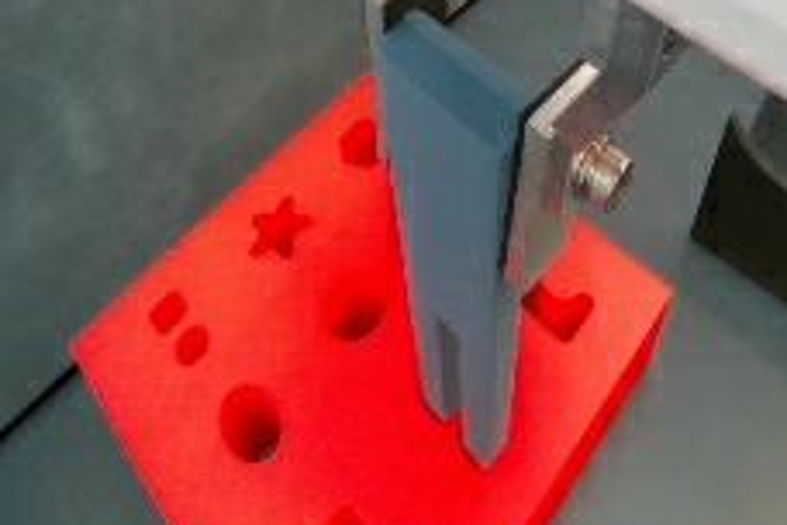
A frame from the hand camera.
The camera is 27.8 cm above the table.
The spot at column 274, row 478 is 5.0 cm above the table.
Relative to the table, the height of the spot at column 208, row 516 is 5.0 cm.
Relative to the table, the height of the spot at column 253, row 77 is 4.6 cm.
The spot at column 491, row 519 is 4.9 cm above the table.
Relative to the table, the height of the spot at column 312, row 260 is 5.0 cm.
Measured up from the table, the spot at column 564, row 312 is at 4.1 cm.
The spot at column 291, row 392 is 5.0 cm above the table.
